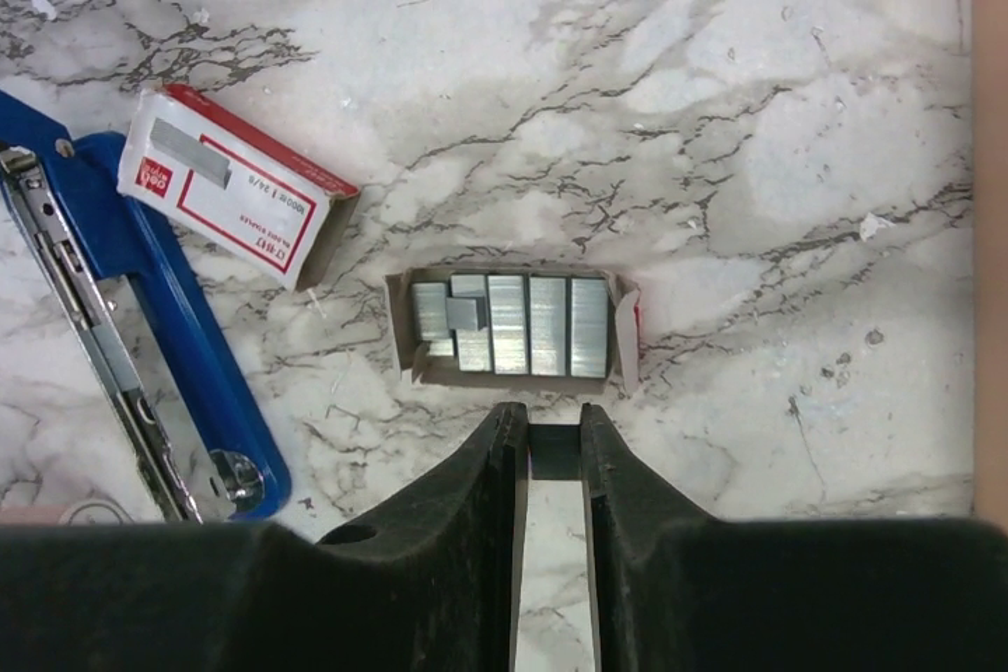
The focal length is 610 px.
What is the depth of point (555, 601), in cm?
24.8
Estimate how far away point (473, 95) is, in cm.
19.3
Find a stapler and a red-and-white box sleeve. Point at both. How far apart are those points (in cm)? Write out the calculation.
Stapler: pixel (188, 350), depth ≈ 21.8 cm
Red-and-white box sleeve: pixel (237, 182), depth ≈ 19.3 cm
Difference across the image ≈ 6.3 cm
Depth difference = 21.8 - 19.3 = 2.5 cm
Straight-line distance = sqrt(difference across the image^2 + depth difference^2) = sqrt(6.3^2 + 2.5^2) = 6.8 cm
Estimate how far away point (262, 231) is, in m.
0.197
